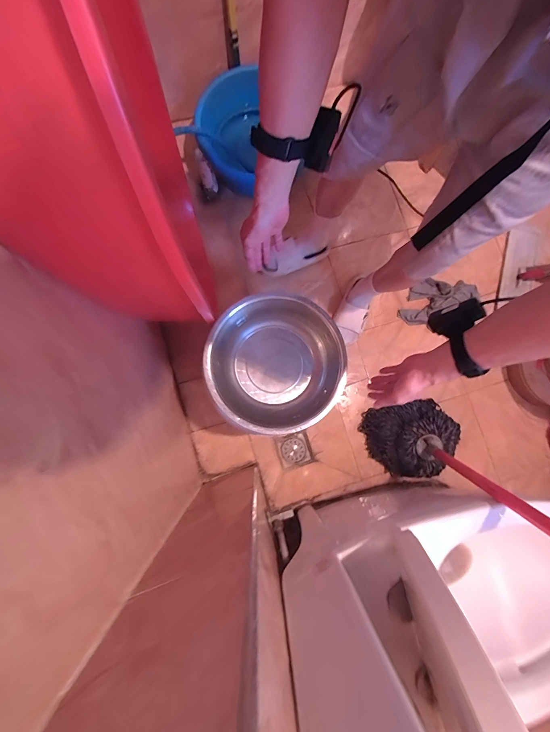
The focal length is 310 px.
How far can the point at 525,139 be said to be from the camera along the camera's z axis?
41.6 cm

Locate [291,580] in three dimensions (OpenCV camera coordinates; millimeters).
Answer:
(30, 387, 565)

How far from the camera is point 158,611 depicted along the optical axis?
34.1cm

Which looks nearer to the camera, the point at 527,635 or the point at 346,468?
the point at 527,635

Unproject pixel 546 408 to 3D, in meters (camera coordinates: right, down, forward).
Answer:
(0.927, 0.143, 1.067)

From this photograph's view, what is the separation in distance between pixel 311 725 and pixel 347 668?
0.072 metres

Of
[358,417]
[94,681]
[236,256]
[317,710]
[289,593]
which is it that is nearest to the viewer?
[94,681]

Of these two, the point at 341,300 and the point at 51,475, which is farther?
the point at 341,300

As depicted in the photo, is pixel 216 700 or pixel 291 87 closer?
pixel 216 700

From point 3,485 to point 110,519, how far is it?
0.174m

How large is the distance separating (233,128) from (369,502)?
1359 millimetres

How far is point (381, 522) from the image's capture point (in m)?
0.634

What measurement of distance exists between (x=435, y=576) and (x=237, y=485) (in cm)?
62.3

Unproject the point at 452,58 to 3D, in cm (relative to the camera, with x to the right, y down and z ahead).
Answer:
(22.6, -39.3, 39.8)

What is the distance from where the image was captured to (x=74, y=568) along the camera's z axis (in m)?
0.308

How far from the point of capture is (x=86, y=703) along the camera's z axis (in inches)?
9.58

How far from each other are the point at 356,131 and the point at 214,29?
0.856m

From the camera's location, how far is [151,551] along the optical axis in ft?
1.619

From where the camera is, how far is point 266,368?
27.78 inches

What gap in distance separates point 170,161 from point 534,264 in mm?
1285

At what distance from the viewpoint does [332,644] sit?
41.2cm

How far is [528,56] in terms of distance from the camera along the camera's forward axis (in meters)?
0.368

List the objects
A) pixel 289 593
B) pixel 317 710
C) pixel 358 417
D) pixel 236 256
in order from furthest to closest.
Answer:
1. pixel 236 256
2. pixel 358 417
3. pixel 289 593
4. pixel 317 710
